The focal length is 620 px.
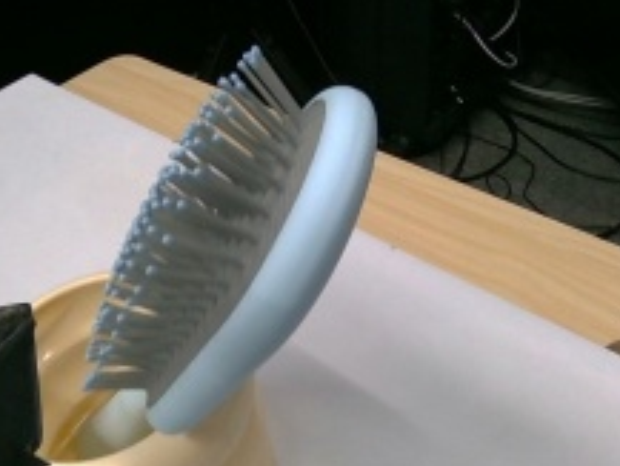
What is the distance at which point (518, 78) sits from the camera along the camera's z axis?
5.724ft

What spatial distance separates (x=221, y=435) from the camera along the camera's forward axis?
0.651ft

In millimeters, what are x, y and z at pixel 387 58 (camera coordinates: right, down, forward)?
(167, -382, 1408)

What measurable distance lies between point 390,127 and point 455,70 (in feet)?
0.645

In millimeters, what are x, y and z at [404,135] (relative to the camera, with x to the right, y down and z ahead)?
(222, -229, 1513)

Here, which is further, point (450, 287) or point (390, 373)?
point (450, 287)

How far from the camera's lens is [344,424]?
11.50 inches

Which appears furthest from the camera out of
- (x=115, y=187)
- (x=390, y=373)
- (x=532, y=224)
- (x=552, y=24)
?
(x=552, y=24)

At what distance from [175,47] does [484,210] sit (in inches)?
45.48

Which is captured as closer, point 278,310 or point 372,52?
point 278,310

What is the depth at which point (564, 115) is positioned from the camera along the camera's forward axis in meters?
1.646

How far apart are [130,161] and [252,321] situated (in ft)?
1.187

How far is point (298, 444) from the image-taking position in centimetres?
28.6

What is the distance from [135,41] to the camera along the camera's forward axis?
132.7 cm

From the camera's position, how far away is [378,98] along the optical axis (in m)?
1.477

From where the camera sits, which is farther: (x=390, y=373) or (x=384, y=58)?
(x=384, y=58)

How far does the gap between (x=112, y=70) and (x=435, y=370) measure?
458mm

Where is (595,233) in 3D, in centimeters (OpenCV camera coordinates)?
(60.0, 0.2, 134.2)

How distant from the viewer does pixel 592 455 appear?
0.273 metres

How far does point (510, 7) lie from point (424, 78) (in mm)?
318

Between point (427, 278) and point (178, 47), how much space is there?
1216 millimetres

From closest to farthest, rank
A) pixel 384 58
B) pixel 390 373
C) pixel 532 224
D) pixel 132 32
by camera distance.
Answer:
pixel 390 373
pixel 532 224
pixel 132 32
pixel 384 58

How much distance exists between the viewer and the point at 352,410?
0.297m
